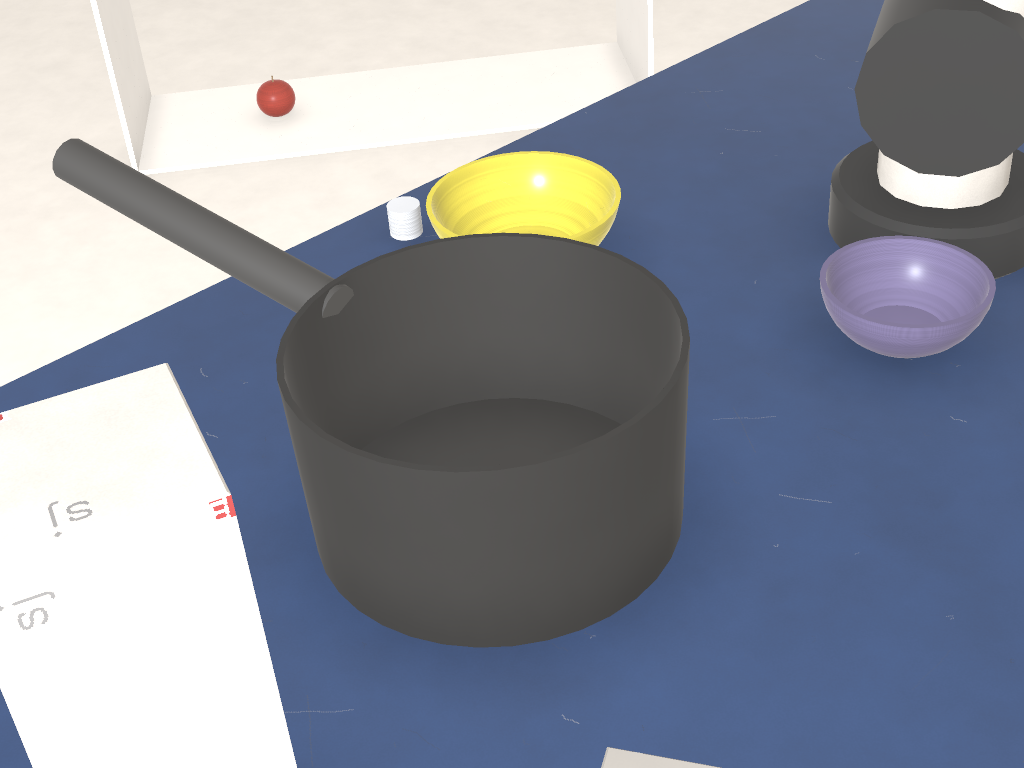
What is the distance between the camera and the pot @ (464, 396) in centimeters? about 71.0 centimeters
Depth-wise, the bowl @ (906, 294) or the spot at pixel (612, 86): which comes first? the bowl @ (906, 294)
Say which is nearer to the lens: the cap @ (404, 218) or the spot at pixel (363, 537). the spot at pixel (363, 537)
